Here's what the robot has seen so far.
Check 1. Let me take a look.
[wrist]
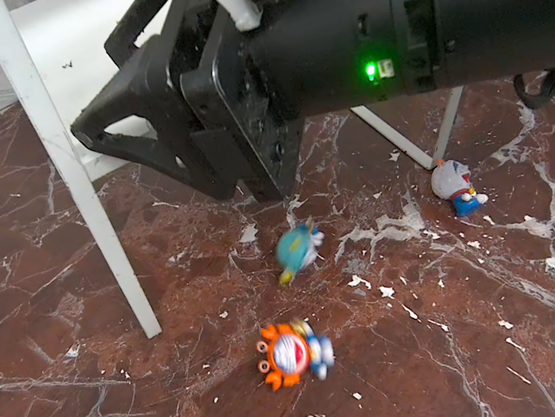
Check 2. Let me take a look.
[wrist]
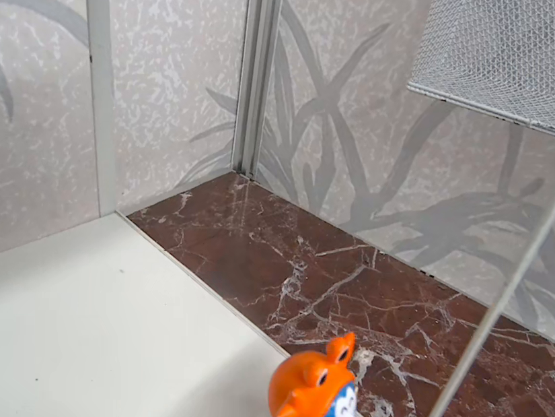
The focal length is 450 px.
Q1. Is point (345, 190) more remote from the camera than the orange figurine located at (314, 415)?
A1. yes

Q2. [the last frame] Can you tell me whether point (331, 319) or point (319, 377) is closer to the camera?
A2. point (319, 377)

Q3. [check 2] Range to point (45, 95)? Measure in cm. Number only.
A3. 47.1

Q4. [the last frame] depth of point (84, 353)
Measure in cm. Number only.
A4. 17.7

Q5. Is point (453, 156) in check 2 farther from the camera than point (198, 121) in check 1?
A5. yes

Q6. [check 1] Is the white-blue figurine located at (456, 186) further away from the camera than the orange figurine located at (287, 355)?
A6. yes

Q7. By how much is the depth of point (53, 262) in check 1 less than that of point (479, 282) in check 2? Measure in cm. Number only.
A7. 22.0

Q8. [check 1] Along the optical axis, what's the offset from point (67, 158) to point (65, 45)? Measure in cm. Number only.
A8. 8.8

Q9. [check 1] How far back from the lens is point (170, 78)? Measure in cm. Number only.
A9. 15.0

